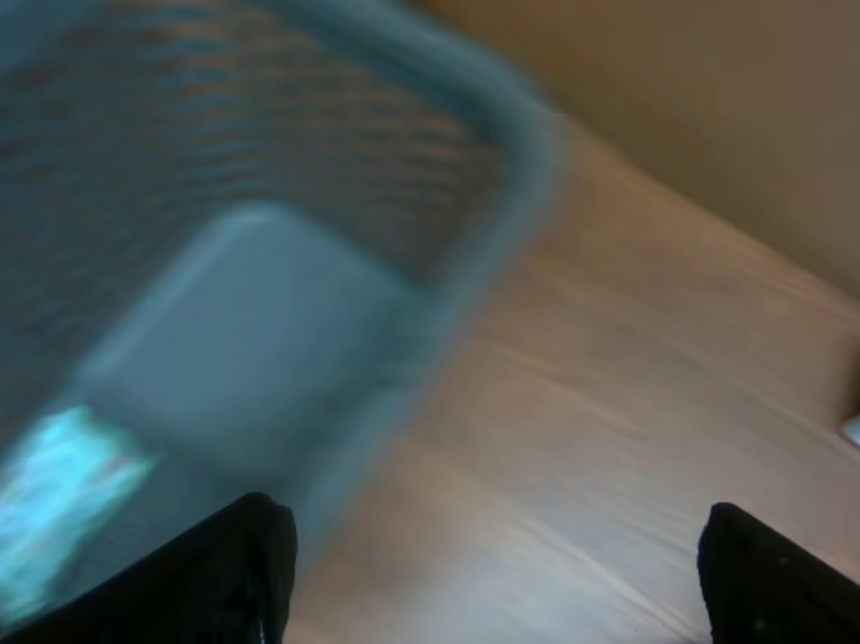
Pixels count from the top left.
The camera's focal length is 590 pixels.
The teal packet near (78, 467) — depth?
16.5 inches
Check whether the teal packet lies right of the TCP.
No
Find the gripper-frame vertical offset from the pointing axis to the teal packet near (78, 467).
8.1 inches down
